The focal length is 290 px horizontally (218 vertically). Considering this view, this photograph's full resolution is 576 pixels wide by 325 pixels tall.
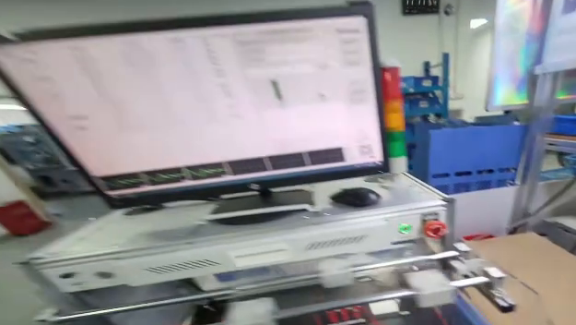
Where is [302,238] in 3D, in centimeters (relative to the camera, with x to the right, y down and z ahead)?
(1.8, 15.8, 45.2)

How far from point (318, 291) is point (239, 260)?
303 millimetres

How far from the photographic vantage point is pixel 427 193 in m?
0.512

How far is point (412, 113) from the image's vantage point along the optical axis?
4125mm

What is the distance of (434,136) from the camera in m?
0.839

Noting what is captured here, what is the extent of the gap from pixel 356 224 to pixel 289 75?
31.0 cm

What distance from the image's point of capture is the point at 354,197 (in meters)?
0.517

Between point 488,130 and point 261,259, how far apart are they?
32.43 inches

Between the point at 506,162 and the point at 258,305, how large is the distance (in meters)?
0.970

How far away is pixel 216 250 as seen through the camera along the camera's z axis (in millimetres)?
463

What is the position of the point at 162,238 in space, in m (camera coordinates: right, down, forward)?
(-0.205, 0.168, 0.512)

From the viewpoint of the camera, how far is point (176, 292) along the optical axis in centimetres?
76.1

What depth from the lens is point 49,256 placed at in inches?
20.44

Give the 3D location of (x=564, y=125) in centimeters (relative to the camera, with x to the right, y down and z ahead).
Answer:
(73.8, -15.2, 70.9)

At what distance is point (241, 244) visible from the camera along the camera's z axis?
462mm

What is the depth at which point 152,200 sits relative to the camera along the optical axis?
606 millimetres
